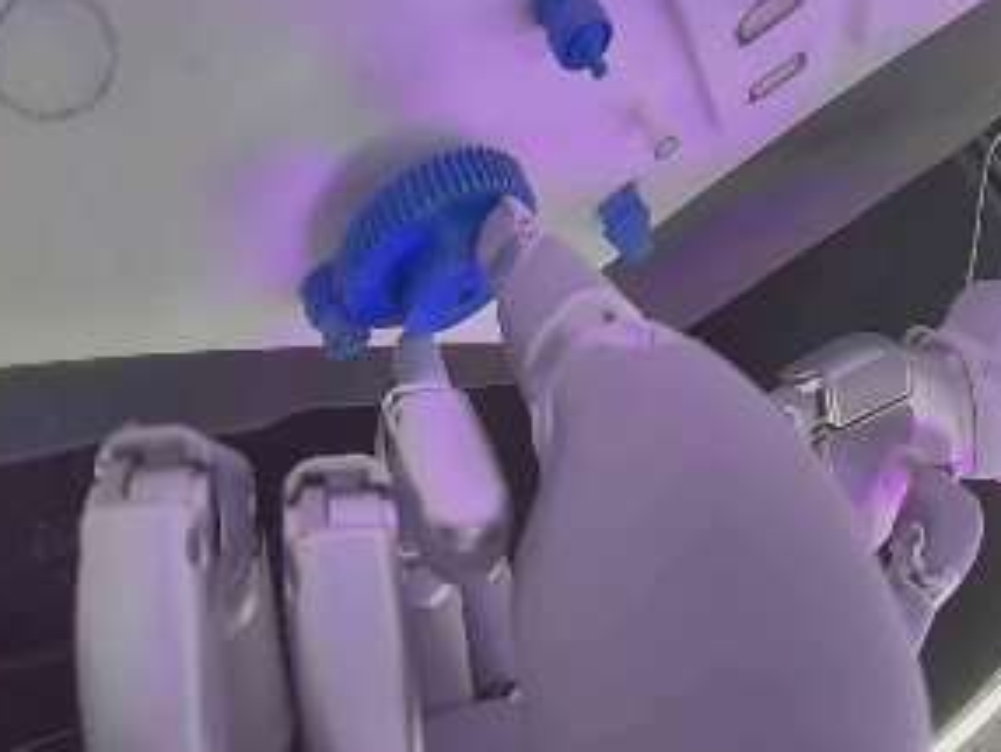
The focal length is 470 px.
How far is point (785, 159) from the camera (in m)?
0.25
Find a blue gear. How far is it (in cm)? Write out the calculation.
Location: (411, 257)
Edge pixels: (357, 324), (516, 166)
Size in pixels = √((516 − 357)² + (324 − 166)²) = 224 px
Actual size ≈ 6.0 cm
Depth = focal length × actual size / size in pixels = 470 × 6.0 / 224 = 12.6 cm
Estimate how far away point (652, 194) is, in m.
0.21
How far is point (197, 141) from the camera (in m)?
0.07
